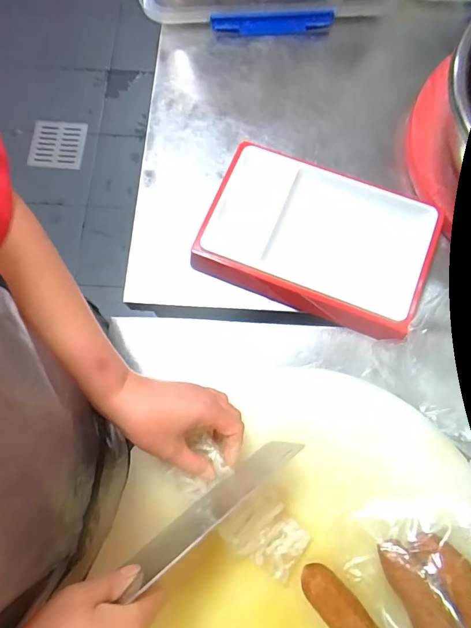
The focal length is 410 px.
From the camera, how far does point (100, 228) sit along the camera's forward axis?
5.102 ft

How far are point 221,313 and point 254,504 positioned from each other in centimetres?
24.4

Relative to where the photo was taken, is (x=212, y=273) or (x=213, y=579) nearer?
(x=213, y=579)

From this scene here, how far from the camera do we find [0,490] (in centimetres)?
21.7

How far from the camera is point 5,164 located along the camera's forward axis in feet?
0.965

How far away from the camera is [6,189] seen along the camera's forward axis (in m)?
0.291

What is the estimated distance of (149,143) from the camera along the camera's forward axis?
61.3 cm

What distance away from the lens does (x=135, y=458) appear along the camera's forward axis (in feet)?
1.441

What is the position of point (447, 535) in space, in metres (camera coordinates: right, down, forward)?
(0.195, 0.204, 0.377)

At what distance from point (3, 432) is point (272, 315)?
1.234ft

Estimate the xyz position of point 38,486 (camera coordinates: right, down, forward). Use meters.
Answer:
(-0.121, 0.107, 0.252)

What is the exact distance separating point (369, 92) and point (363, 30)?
0.110 m

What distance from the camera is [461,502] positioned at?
384 mm

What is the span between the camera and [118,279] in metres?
1.476

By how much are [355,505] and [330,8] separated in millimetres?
719

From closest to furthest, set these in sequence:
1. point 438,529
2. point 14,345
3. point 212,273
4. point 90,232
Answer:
point 14,345 → point 438,529 → point 212,273 → point 90,232

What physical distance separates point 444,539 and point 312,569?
12.5 cm

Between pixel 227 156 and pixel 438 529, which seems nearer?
pixel 438 529

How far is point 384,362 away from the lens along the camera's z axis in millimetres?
471

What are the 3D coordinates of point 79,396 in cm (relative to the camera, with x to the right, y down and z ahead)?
(-12.5, 6.6, 32.9)

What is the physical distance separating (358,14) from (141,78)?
1552 mm

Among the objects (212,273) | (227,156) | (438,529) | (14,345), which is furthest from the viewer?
(227,156)
